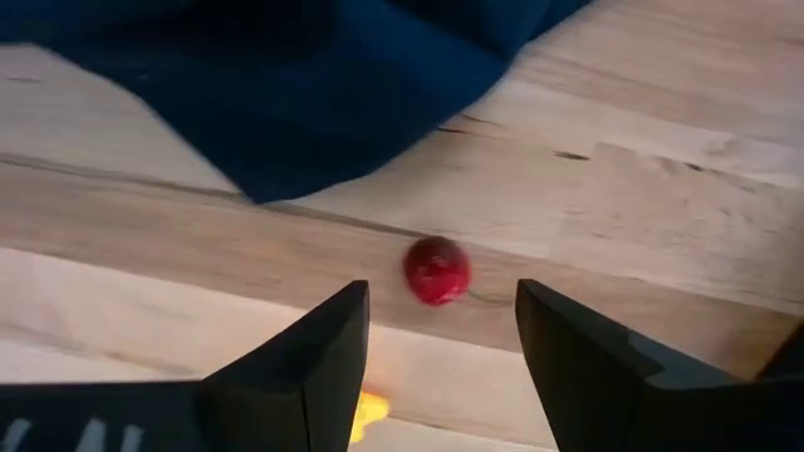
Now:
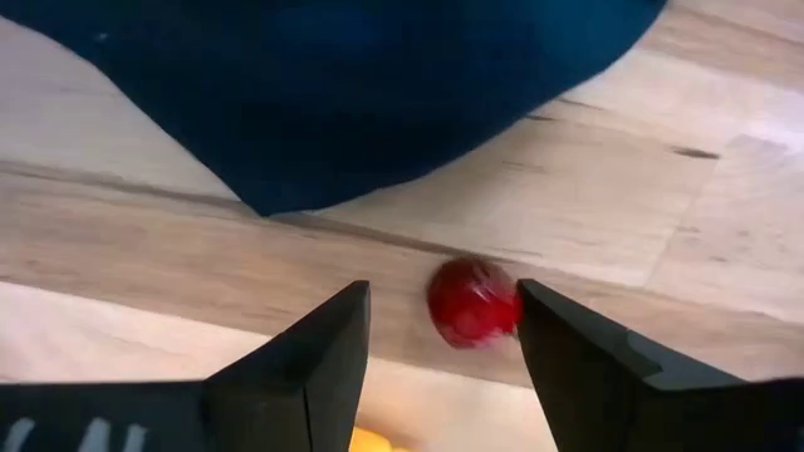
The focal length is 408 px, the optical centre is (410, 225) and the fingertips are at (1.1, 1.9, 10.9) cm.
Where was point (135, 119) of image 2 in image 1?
[155, 131]
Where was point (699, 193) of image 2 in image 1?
[578, 186]
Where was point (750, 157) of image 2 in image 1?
[610, 159]
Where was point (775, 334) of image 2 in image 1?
[653, 295]
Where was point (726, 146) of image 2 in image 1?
[591, 151]
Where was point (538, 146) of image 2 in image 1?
[453, 151]
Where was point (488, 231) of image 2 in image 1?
[425, 216]
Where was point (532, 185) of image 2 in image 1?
[453, 180]
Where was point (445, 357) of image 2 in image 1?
[415, 319]
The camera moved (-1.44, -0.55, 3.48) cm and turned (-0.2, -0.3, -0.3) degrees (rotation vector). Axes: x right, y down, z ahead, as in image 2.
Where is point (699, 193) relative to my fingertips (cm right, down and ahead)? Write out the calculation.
Same point in image 1: (578, 186)
Lens distortion: small
Without the rotation = (578, 186) rotated by (0.2, 0.3, 0.3) degrees = (581, 185)
Parallax in x = 581 - 699 = -118 px
Pixels from centre = 581 - 410 = 171 px
Depth = (focal length * move right - pixels from centre * move ahead) / parallax = (408 * (-1.44) - 171 * 3.48) / (-118) = (-587.52 - 595.08) / (-118) = -1182.6 / (-118) = 10.0 cm
Right of the camera = (x - centre x) * depth / focal length = (699 - 410) * 10.0 / 408 = 7.1 cm
Down from the camera = (y - centre y) * depth / focal length = (193 - 225) * 10.0 / 408 = -0.8 cm
From the fingertips = (right, down, depth) - fingertips = (7.1, -0.8, 10.0) - (1.1, 1.9, 10.9) = (6.0, -2.7, -0.9) cm
Would closing now pinch that exact spot? no
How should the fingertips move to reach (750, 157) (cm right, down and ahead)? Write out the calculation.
Same point in image 1: (610, 159)
Lens distortion: small
Without the rotation = (610, 159) rotated by (0.2, 0.3, 0.3) degrees = (613, 158)
Parallax in x = 613 - 750 = -137 px
Pixels from centre = 613 - 410 = 203 px
Depth = (focal length * move right - pixels from centre * move ahead) / parallax = (408 * (-1.44) - 203 * 3.48) / (-137) = (-587.52 - 706.44) / (-137) = -1293.96 / (-137) = 9.4 cm
Right of the camera ≈ 8.0 cm
Down from the camera ≈ -1.6 cm
From the fingertips = (right, down, depth) - fingertips = (8.0, -1.6, 9.4) - (1.1, 1.9, 10.9) = (6.9, -3.5, -1.5) cm
Would closing now pinch that exact spot? no
